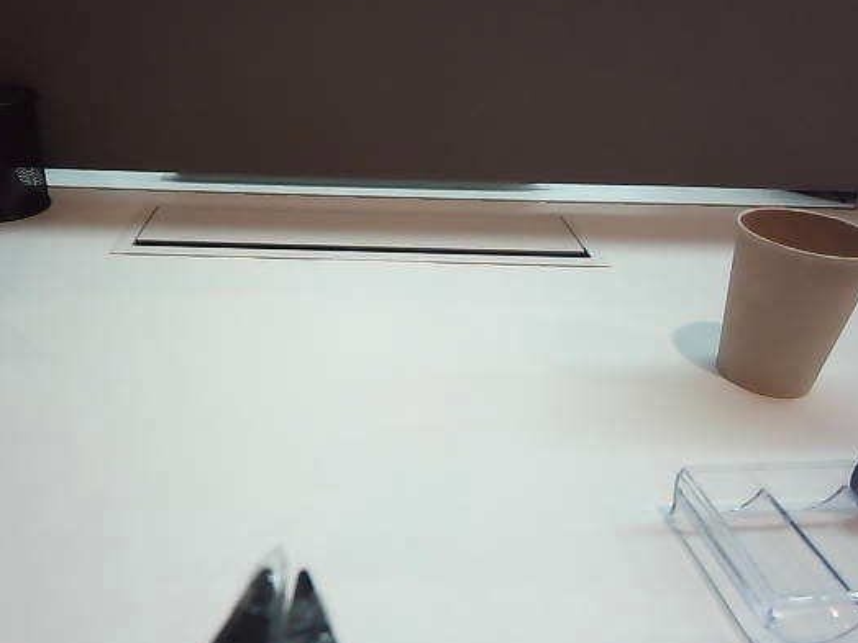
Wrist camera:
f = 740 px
fingertip-to-cup located at (791, 300) distance (millimeters): 383
the rack located at (775, 551) forward offset from the fingertips along the approach axis (millimeters): 163
L/R offset from the fingertips to the rack located at (775, 551) (millimeters): right by 186
